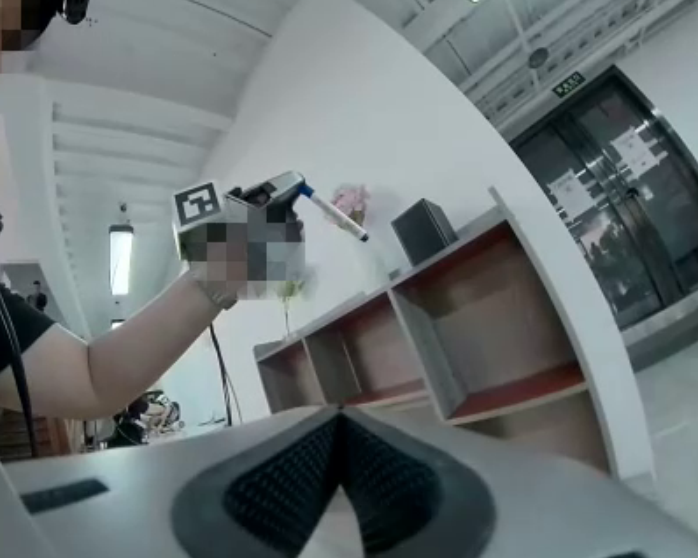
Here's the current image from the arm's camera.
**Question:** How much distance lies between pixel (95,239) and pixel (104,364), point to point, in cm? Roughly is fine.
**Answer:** ~272 cm

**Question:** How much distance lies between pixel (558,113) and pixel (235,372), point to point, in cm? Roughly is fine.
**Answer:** ~392 cm

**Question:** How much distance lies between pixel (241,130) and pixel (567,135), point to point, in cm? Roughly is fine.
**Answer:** ~324 cm

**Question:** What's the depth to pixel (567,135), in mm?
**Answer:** 2253 mm, roughly.

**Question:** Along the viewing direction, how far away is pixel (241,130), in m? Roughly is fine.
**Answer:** It's roughly 1.33 m from the lens.

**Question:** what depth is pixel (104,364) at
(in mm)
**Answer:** The camera is 243 mm from pixel (104,364).

